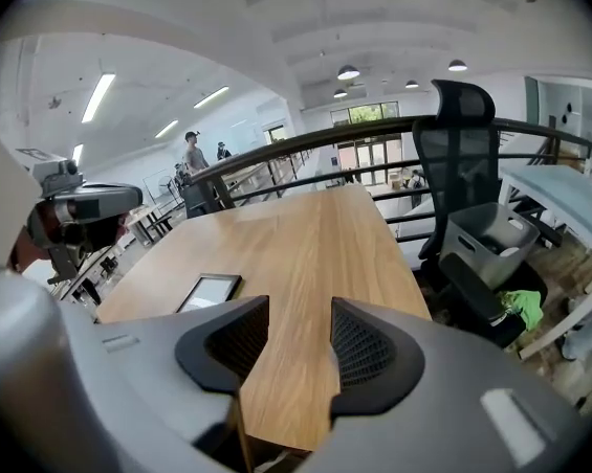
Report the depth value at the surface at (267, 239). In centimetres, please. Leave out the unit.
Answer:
52.7
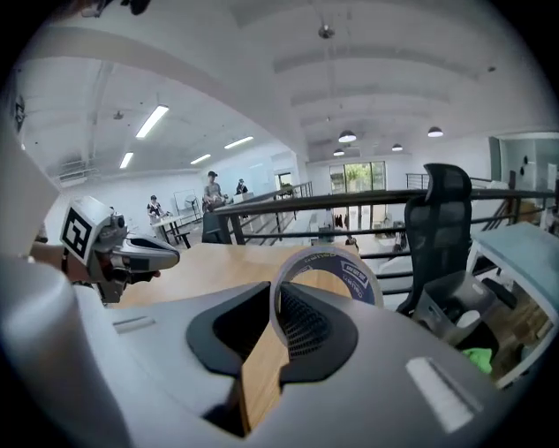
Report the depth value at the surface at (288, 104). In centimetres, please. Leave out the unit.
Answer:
328.5
